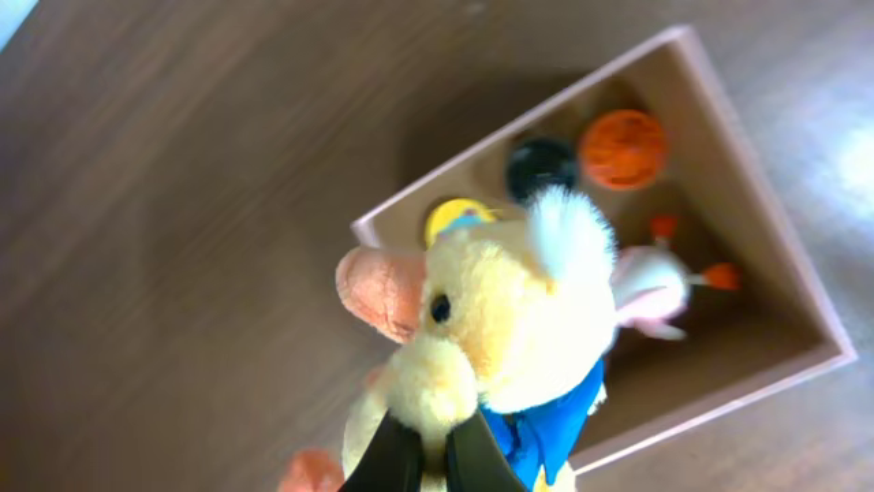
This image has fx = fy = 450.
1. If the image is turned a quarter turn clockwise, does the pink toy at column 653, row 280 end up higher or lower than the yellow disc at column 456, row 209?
lower
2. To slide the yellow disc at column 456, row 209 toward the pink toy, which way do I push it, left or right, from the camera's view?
right
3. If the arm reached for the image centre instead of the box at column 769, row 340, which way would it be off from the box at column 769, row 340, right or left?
left
